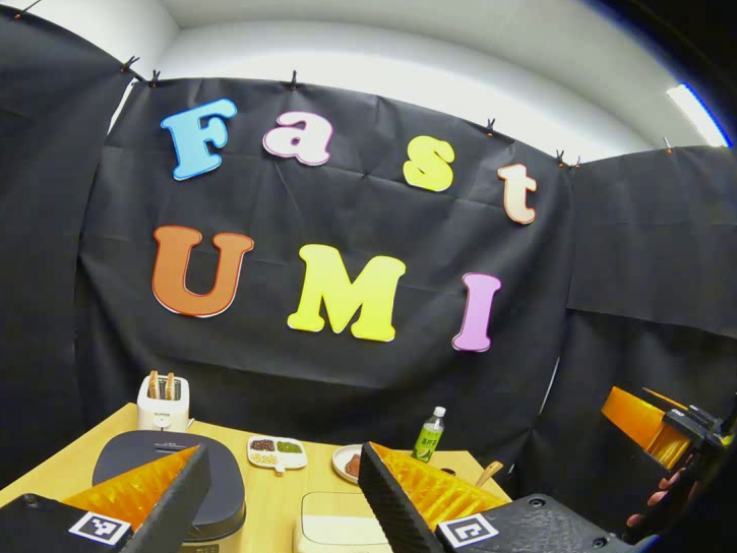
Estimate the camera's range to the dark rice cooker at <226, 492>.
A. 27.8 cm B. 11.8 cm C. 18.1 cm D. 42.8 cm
A. 27.8 cm
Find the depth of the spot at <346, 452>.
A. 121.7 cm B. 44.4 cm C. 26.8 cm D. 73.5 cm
D. 73.5 cm
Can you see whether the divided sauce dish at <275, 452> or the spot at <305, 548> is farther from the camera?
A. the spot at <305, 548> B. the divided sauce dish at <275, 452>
B. the divided sauce dish at <275, 452>
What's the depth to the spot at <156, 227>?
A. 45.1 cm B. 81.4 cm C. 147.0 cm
B. 81.4 cm
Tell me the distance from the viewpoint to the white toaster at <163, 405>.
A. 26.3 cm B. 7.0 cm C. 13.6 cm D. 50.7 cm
D. 50.7 cm
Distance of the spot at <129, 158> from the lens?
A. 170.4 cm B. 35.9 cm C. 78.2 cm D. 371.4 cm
C. 78.2 cm
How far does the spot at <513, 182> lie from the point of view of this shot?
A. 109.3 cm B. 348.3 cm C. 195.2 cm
A. 109.3 cm
